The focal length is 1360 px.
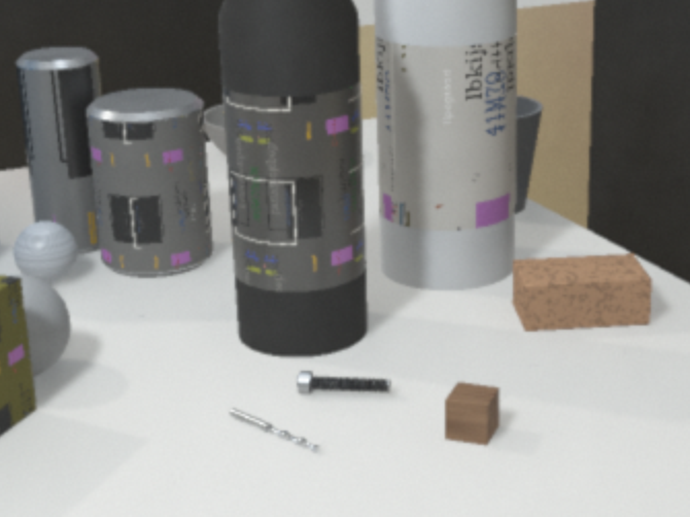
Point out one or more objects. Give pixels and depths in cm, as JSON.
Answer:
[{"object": "can", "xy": [60, 139], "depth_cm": 90.2}, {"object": "bottle", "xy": [445, 48], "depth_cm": 79.8}]

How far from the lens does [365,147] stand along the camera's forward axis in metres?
1.16

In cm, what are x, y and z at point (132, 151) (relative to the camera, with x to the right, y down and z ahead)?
(-13.2, -6.7, 85.6)

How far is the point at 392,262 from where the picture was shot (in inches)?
34.11

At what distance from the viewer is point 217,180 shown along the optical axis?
1.09 metres

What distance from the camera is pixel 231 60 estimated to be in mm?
722

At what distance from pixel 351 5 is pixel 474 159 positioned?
0.477 ft

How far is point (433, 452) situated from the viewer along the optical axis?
2.164 ft

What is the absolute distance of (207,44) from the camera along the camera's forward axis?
4.751 feet

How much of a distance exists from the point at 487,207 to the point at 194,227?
0.19 meters

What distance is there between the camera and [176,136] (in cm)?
86.0

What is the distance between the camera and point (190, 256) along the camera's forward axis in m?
0.89

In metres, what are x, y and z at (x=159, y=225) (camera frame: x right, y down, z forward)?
(-0.118, -0.021, 0.874)
